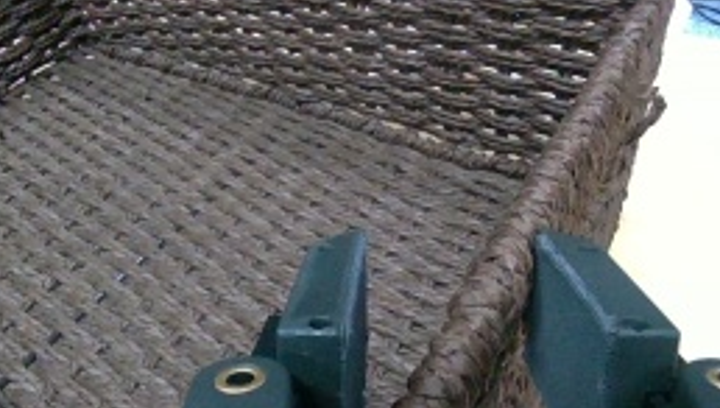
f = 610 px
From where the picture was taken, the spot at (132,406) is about 21.1 centimetres away.
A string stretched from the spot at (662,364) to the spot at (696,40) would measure 38.8 centimetres.
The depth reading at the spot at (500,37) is 25.3 centimetres.
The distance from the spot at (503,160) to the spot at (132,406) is 18.7 centimetres.
